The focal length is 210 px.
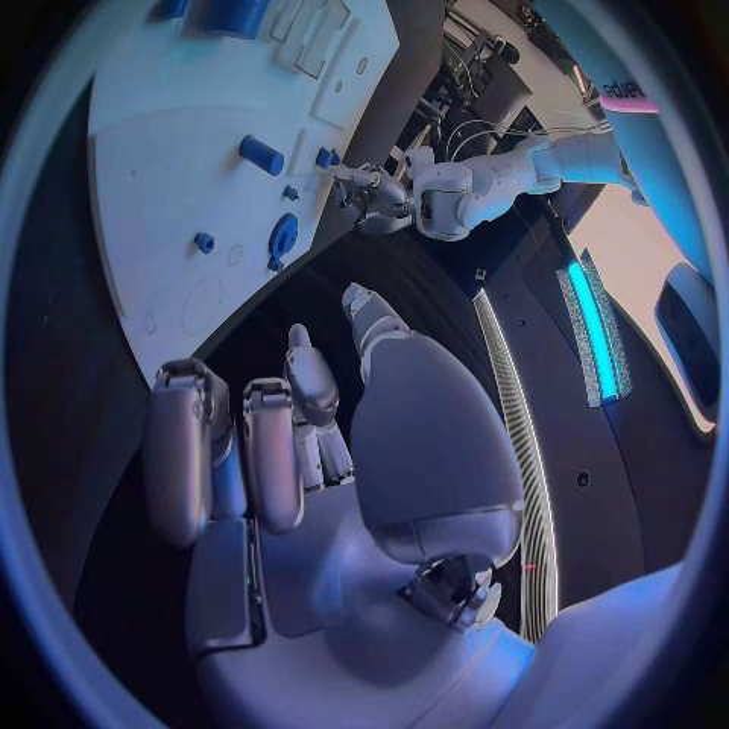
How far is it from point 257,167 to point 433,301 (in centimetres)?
192.0

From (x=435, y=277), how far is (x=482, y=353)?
3.052 feet

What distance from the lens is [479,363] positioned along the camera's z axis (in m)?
1.927

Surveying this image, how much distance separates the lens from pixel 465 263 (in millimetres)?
2921

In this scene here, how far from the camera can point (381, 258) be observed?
1.575m

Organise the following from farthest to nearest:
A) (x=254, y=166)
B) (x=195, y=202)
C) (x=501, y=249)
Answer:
1. (x=501, y=249)
2. (x=254, y=166)
3. (x=195, y=202)

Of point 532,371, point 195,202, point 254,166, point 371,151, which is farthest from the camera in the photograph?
point 532,371

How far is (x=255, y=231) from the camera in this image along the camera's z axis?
21.8 centimetres

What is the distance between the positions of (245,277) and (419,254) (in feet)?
8.349

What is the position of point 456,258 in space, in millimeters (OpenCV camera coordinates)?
(1592, -1372, 2943)

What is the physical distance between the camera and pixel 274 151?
0.383 ft

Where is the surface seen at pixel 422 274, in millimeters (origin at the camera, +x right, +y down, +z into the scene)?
(693, -776, 2059)

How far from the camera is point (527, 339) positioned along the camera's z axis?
1.819m

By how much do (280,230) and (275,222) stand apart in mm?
11

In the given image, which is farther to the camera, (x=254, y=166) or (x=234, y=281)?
(x=234, y=281)

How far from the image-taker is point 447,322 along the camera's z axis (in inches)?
71.53

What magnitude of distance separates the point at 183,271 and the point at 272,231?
151mm

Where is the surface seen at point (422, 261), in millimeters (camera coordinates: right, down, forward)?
(786, -998, 2308)

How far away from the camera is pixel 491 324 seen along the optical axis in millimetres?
2507

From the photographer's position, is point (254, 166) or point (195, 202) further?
point (254, 166)

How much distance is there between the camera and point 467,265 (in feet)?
9.574

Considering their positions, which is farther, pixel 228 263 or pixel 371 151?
pixel 371 151

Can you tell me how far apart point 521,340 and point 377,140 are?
2.360m
